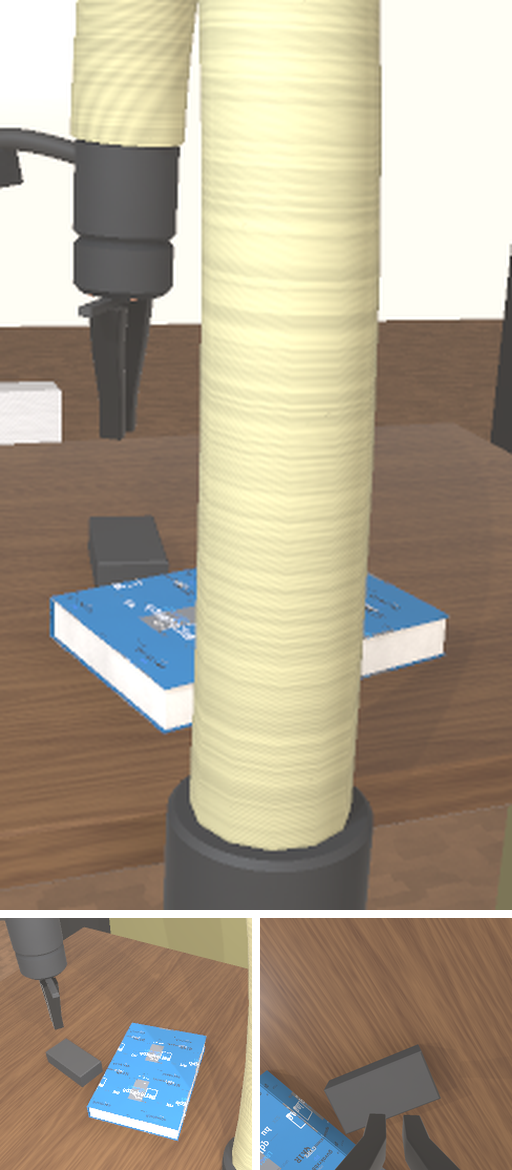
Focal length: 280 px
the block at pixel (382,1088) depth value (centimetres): 23.2
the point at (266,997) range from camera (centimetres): 24.0
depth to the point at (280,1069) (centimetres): 25.5
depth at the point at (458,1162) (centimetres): 27.8
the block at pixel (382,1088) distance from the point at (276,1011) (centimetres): 11.6
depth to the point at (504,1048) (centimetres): 25.2
